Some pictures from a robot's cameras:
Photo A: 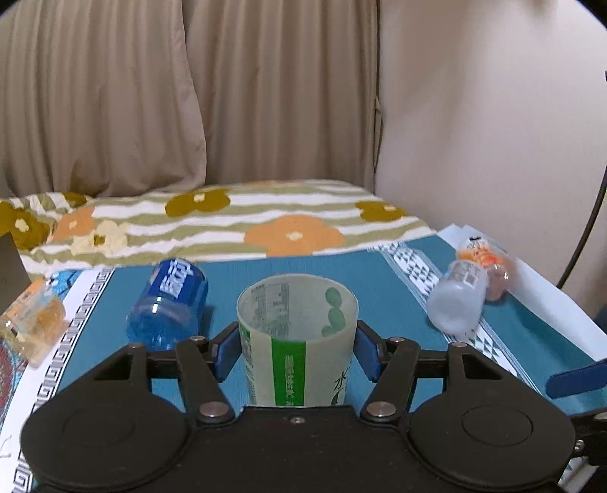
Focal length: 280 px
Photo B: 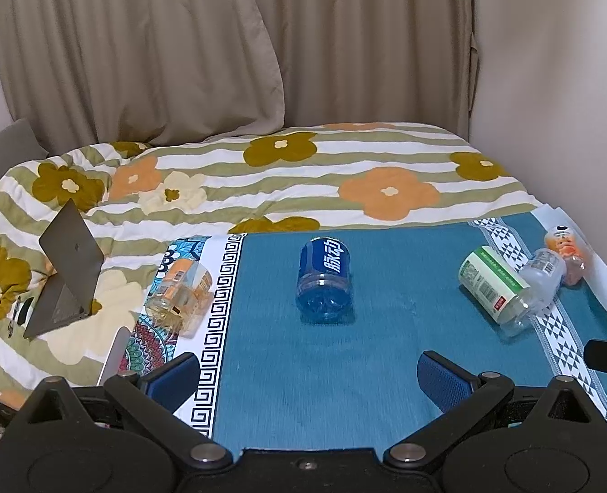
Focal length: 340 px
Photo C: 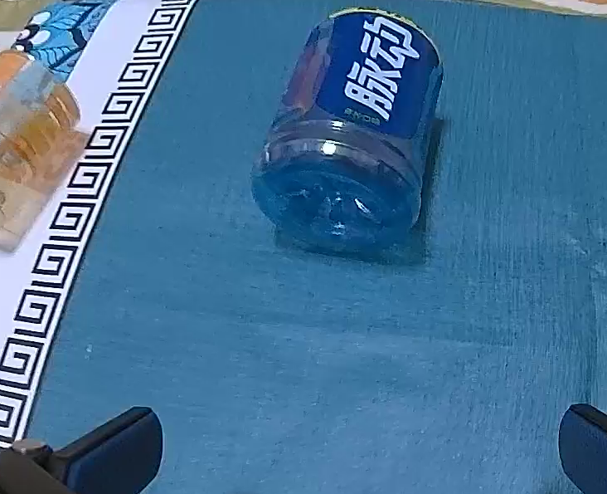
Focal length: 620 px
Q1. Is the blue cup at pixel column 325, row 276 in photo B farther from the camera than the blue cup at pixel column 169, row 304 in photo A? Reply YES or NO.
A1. YES

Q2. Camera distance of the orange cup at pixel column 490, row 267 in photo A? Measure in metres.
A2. roughly 0.283 meters

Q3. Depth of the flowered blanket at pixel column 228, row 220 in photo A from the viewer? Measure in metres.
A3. roughly 0.921 meters

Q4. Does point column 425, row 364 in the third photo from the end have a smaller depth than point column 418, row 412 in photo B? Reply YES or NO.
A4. YES

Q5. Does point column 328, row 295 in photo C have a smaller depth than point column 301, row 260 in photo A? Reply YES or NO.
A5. YES

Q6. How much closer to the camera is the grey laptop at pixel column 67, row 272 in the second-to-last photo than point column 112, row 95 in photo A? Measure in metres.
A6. 0.327 meters

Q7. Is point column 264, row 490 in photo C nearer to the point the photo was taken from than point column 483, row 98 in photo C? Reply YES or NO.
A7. YES

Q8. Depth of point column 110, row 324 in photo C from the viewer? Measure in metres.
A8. roughly 0.257 meters

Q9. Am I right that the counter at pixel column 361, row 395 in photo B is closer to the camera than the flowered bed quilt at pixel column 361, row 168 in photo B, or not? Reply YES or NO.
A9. YES

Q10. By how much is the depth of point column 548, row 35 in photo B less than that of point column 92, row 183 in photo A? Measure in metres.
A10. 0.477 meters

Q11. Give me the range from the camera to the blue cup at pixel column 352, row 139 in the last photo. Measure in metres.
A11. roughly 0.212 meters

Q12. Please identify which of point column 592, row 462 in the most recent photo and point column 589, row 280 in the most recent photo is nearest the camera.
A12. point column 592, row 462 in the most recent photo

